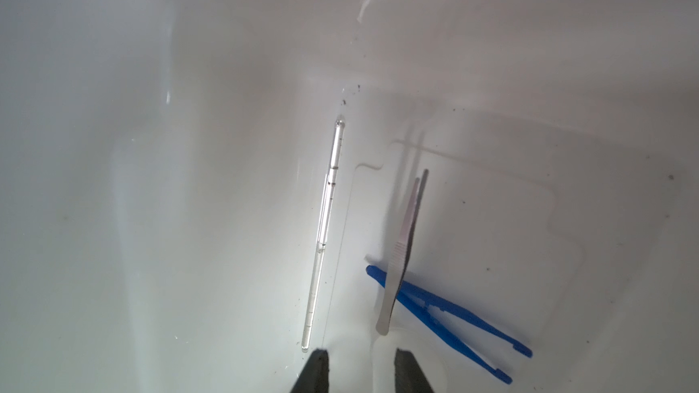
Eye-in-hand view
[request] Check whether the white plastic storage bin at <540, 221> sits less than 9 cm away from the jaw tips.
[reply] No.
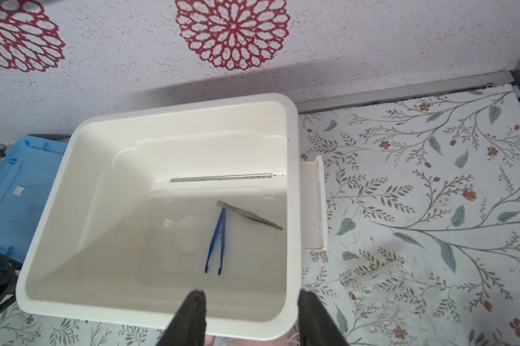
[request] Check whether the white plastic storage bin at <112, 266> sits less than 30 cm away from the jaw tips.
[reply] No.
